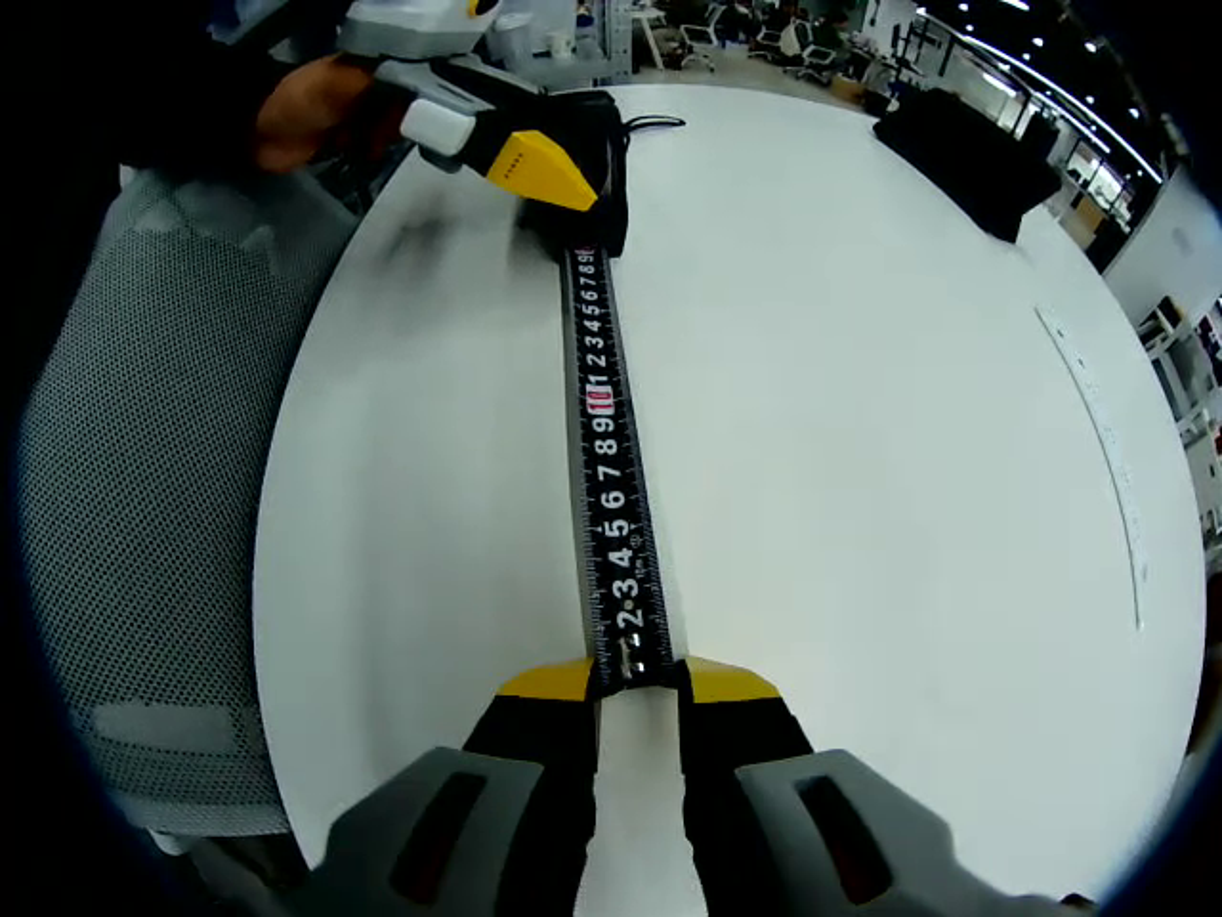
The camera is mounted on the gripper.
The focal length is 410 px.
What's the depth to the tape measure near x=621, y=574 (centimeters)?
~12.2 cm

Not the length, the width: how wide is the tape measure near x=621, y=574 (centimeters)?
~2.3 cm

